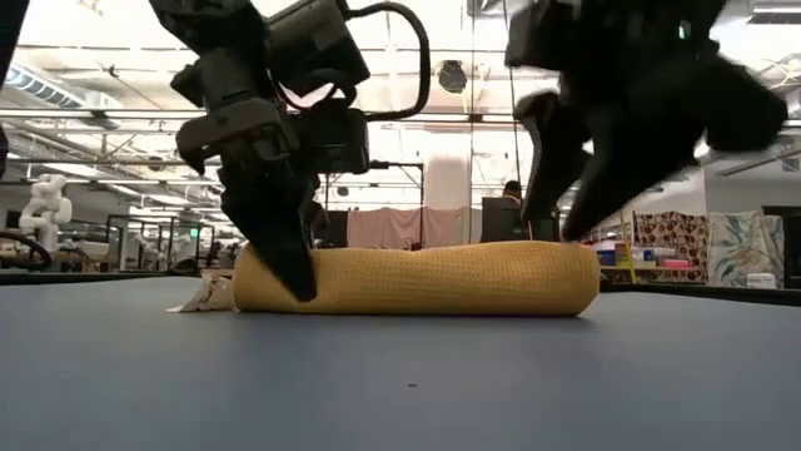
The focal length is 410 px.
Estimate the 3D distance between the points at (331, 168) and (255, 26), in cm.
12.4
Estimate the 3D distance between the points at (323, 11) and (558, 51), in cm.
16.8
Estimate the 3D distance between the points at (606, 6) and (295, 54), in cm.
20.4
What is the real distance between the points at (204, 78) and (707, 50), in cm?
31.1
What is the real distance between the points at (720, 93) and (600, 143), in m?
0.060
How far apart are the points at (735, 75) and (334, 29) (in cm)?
23.8
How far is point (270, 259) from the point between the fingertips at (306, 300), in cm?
3.6
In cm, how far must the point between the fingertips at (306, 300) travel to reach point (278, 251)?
3.8
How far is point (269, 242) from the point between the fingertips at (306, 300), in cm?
4.5
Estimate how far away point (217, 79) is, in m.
0.302
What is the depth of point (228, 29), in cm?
32.8
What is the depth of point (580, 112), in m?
0.293
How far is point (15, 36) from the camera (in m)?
0.397
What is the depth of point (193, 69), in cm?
32.1
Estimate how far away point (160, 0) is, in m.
0.310
